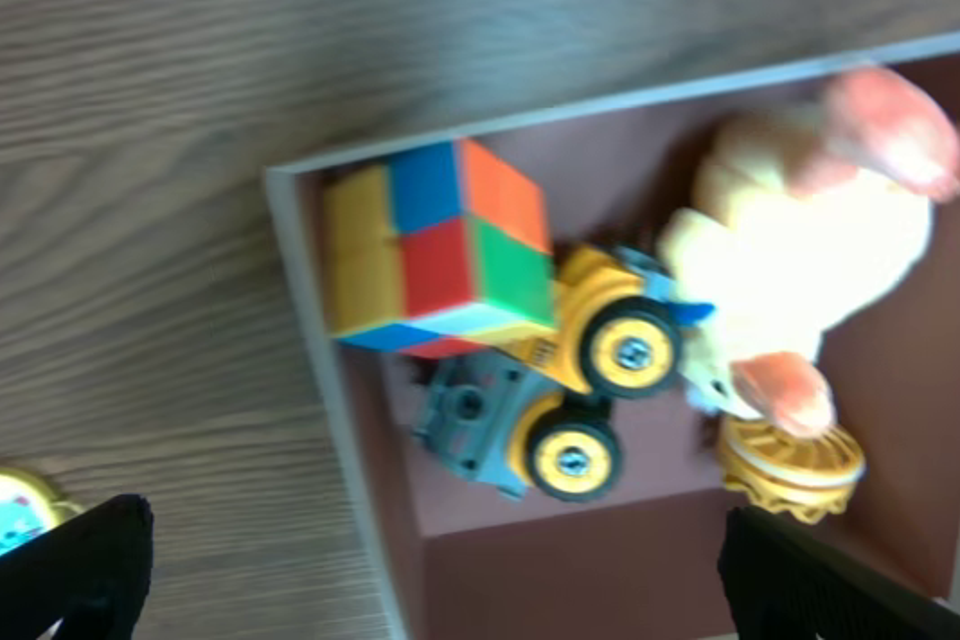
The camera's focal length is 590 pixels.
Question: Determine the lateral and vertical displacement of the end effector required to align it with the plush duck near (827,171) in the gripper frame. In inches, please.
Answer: right by 3.9 in, up by 1.6 in

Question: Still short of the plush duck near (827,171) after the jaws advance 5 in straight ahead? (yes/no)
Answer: no

